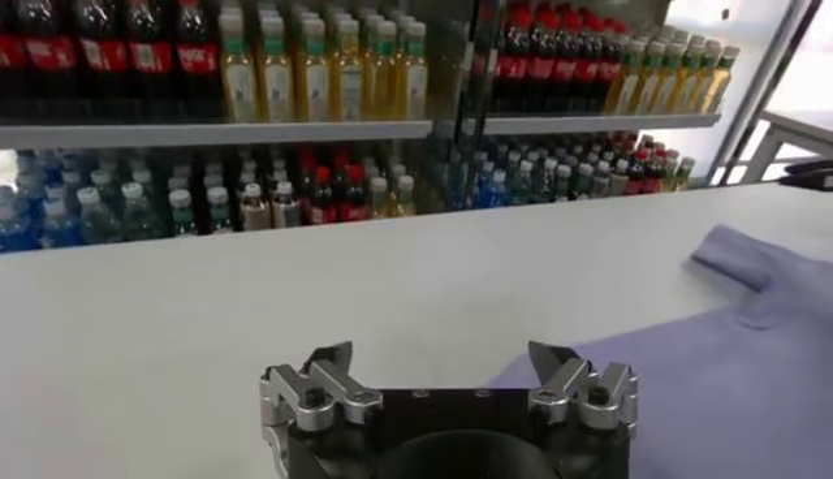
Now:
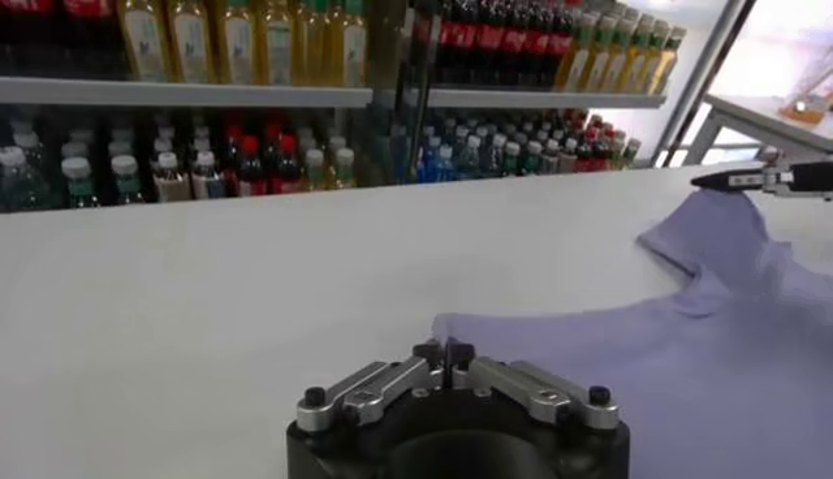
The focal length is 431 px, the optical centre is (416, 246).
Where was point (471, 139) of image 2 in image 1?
[524, 164]
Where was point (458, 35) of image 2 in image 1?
[511, 68]
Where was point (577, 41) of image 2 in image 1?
[626, 66]
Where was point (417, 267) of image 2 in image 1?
[493, 281]
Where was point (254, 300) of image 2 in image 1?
[365, 306]
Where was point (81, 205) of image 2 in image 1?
[181, 231]
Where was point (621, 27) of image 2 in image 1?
[670, 51]
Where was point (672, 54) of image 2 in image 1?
[725, 72]
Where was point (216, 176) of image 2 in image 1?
[293, 203]
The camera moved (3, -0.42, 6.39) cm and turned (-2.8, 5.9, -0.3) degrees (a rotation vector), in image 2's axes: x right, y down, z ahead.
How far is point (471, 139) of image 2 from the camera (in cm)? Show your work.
In image 1: (524, 164)
Lens distortion: small
Without the rotation = (524, 164) rotated by (2.8, -5.9, 0.3) degrees = (479, 144)
Disparity in x = 479 - 471 = 8 px, too small to triangulate
Estimated depth ~ 111.6 cm
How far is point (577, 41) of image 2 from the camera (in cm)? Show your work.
In image 1: (626, 66)
Lens distortion: small
Without the rotation = (626, 66) rotated by (2.8, -5.9, 0.3) degrees = (578, 50)
Disparity in y = 50 - 41 = 9 px, too small to triangulate
Estimated depth ~ 109.4 cm
